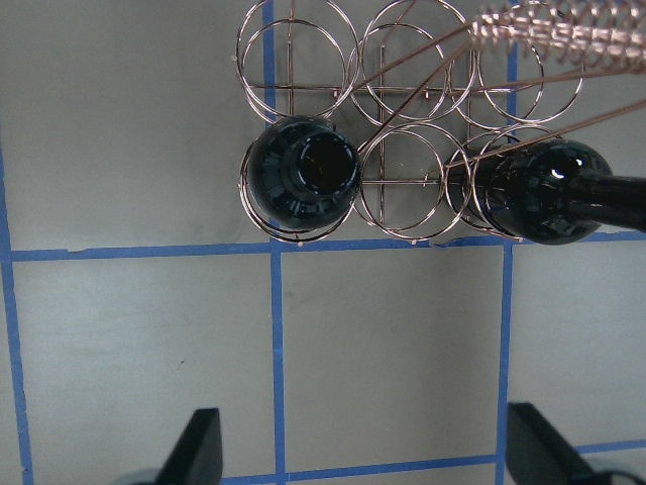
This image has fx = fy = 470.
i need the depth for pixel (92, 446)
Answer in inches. about 17.8 inches
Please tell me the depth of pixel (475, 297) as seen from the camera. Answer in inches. about 19.0 inches
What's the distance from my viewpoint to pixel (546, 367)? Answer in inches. about 19.7 inches
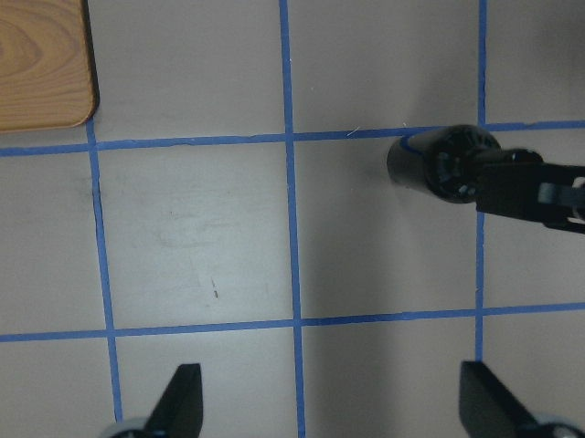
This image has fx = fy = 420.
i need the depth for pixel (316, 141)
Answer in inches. about 20.7 inches
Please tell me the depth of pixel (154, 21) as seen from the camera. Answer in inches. about 19.7 inches
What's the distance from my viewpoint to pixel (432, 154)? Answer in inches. about 14.8 inches
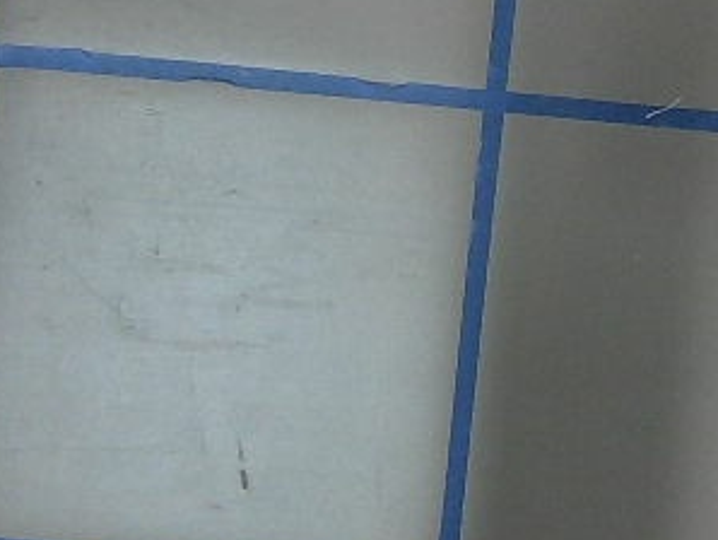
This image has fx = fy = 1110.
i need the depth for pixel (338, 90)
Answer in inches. about 20.5 inches
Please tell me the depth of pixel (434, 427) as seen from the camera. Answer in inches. about 21.7 inches
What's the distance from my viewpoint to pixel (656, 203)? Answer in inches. about 20.5 inches
